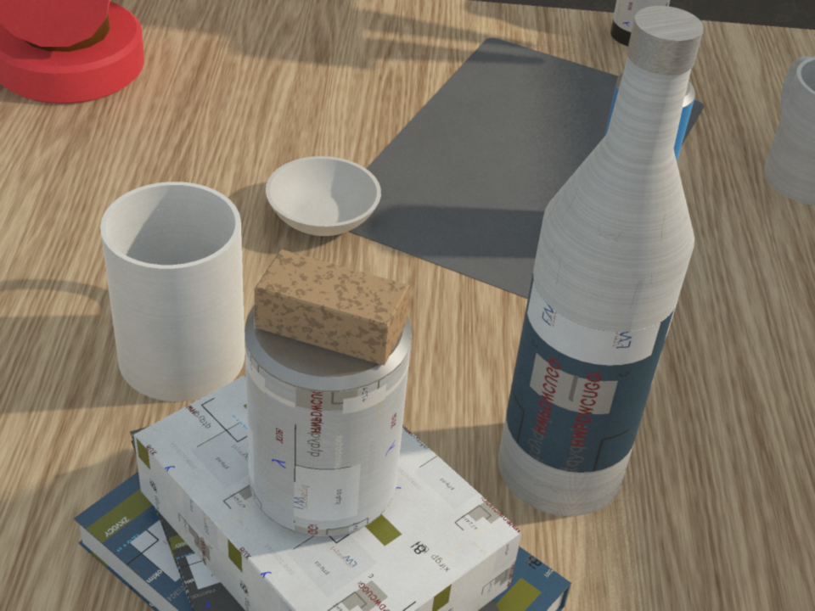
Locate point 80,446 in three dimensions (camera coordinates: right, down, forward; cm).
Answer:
(-19.5, 8.4, 70.7)

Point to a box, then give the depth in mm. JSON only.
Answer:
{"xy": [295, 571], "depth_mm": 559}

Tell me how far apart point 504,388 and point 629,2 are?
18.46 inches

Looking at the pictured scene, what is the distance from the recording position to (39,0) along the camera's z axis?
2.989 feet

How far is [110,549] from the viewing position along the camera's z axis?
0.628 meters

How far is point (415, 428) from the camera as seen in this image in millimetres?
736

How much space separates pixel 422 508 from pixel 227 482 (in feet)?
0.323

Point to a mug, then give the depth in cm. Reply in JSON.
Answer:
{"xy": [176, 304], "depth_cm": 68.3}

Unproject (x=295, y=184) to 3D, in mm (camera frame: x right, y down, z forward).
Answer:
(-84, -90, 889)

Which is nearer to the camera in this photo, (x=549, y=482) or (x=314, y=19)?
(x=549, y=482)

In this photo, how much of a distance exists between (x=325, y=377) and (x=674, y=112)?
0.648 ft

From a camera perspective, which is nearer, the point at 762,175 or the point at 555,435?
the point at 555,435

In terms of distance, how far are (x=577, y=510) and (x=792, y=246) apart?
1.066 ft

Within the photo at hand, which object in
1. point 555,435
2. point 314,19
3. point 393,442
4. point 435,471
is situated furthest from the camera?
point 314,19

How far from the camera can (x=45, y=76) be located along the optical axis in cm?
94.5

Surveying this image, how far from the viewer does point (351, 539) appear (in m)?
0.574

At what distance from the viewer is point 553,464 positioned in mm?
667

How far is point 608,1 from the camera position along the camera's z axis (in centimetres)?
263.6

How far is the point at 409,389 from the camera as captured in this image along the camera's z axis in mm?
760
